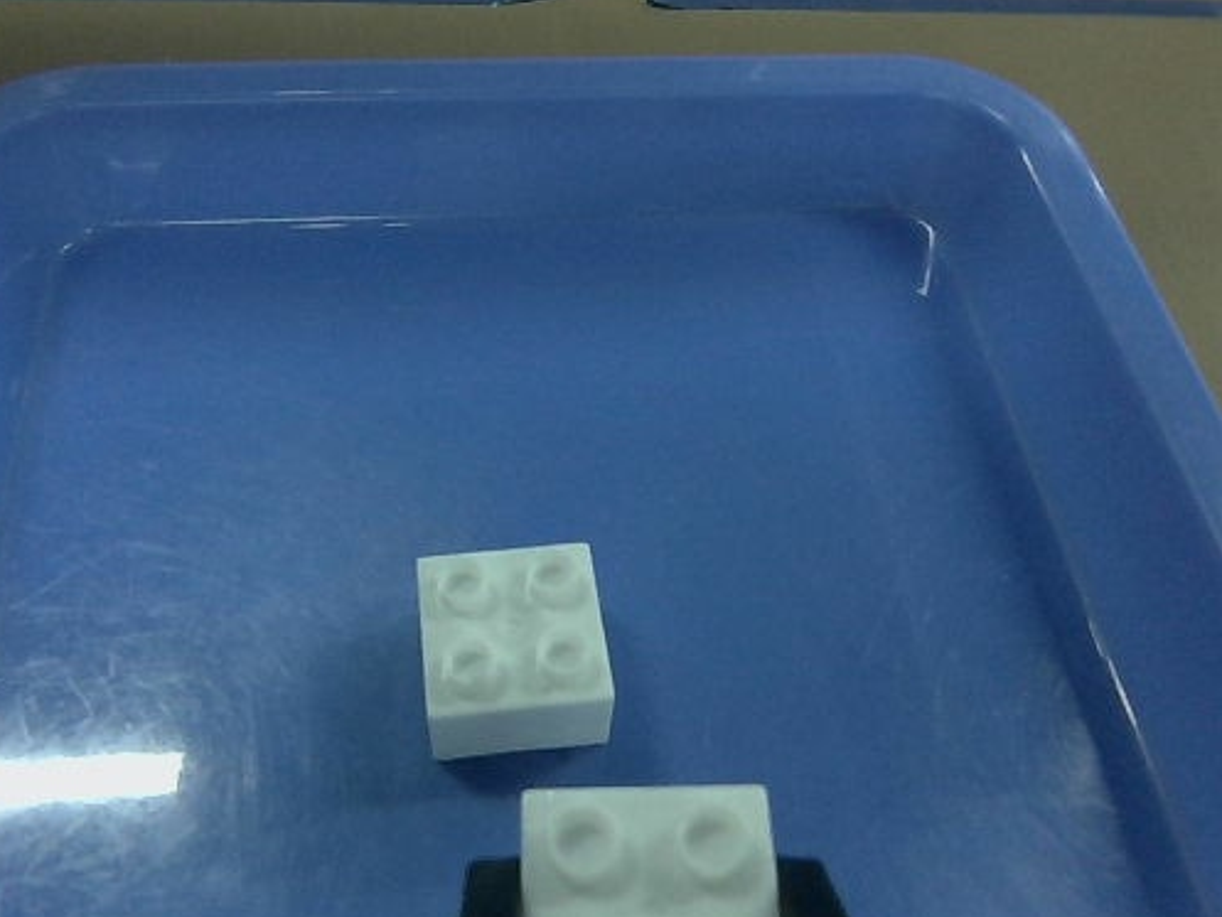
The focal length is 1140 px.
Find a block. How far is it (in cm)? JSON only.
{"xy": [510, 618], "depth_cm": 20.0}
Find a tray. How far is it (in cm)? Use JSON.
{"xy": [215, 345], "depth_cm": 25.9}
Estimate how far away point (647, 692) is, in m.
0.215
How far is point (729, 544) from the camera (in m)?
0.235
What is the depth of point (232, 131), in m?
0.266
